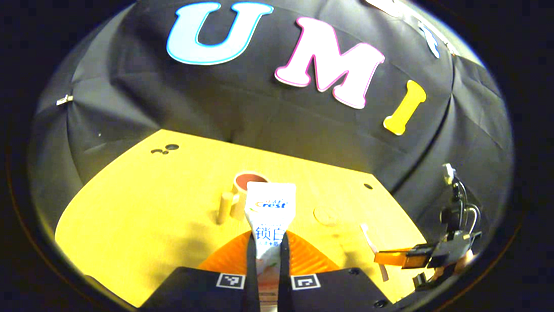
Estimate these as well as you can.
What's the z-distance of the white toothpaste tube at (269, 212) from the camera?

Approx. 130 mm

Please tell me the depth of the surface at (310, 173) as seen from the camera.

Approx. 601 mm

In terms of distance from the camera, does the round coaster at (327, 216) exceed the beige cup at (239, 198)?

Yes

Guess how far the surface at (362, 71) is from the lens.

Approx. 434 mm

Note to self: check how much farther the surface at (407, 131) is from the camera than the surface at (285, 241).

Approx. 476 mm

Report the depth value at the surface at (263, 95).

Approx. 498 mm

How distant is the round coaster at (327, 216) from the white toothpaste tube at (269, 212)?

Approx. 343 mm

